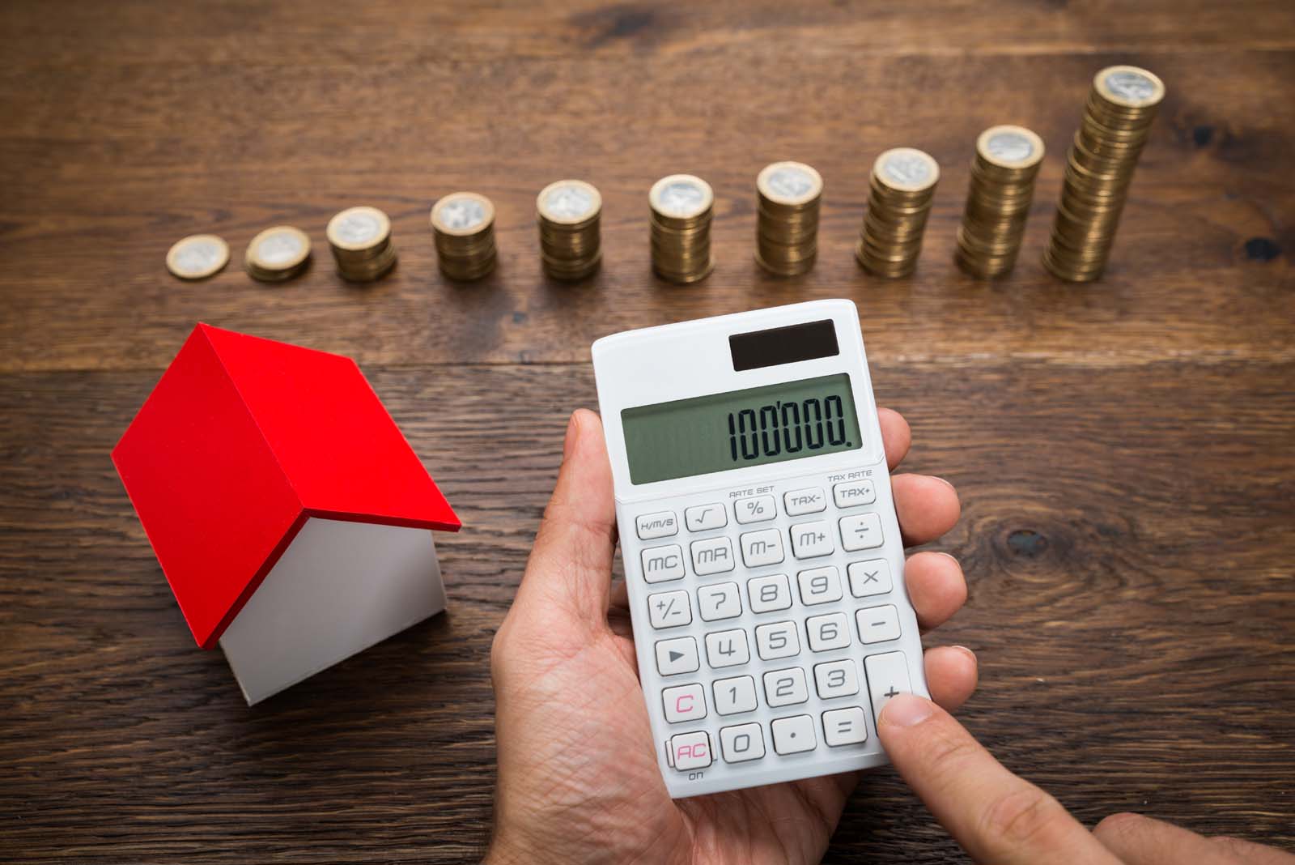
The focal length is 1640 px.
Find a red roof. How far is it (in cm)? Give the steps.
Position in the image: (261, 464)
Opposite edges: (136, 505), (392, 423)
Size in the image = √((392 - 136)² + (505 - 423)²) = 269 px
Actual size ≈ 7.0 cm
Depth = focal length · actual size / size in the image = 1640 · 7.0 / 269 = 42.7 cm
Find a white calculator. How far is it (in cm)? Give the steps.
Position in the image: (757, 542)
Opposite edges: (729, 316), (783, 778)
Size in the image = √((783 - 729)² + (778 - 316)²) = 465 px
Actual size ≈ 12.1 cm
Depth = focal length · actual size / size in the image = 1640 · 12.1 / 465 = 42.7 cm
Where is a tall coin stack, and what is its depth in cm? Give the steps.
Position in the image: (1101, 170)
Opposite edges: (1067, 279), (1135, 66)
Size in the image = √((1135 - 1067)² + (279 - 66)²) = 224 px
Actual size ≈ 7.0 cm
Depth = focal length · actual size / size in the image = 1640 · 7.0 / 224 = 51.2 cm
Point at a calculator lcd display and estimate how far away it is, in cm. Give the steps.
Position in the image: (740, 428)
Opposite edges: (626, 448), (854, 410)
Size in the image = √((854 - 626)² + (448 - 410)²) = 231 px
Actual size ≈ 6.1 cm
Depth = focal length · actual size / size in the image = 1640 · 6.1 / 231 = 43.3 cm
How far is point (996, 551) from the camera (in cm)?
47.0
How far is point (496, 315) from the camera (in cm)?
53.3
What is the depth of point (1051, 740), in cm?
43.8
